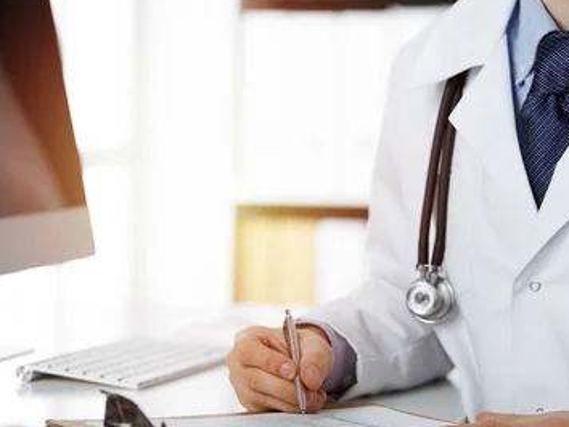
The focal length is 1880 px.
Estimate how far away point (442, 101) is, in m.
1.725
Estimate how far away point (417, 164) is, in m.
1.762
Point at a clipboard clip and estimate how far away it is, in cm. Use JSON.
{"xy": [134, 426], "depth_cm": 136.9}
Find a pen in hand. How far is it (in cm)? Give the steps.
Position in the image: (294, 358)
Endpoints: (286, 310), (304, 413)
Apparent size = √((304 − 286)² + (413 − 310)²) = 105 px
True size ≈ 8.7 cm
Depth = focal length × true size / apparent size = 1880 × 8.7 / 105 = 155.8 cm
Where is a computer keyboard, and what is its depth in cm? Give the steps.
Position in the image: (129, 363)
Endpoints: (18, 371), (225, 355)
Apparent size = √((225 − 18)² + (371 − 355)²) = 208 px
True size ≈ 18.9 cm
Depth = focal length × true size / apparent size = 1880 × 18.9 / 208 = 170.8 cm
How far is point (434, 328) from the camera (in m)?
1.719
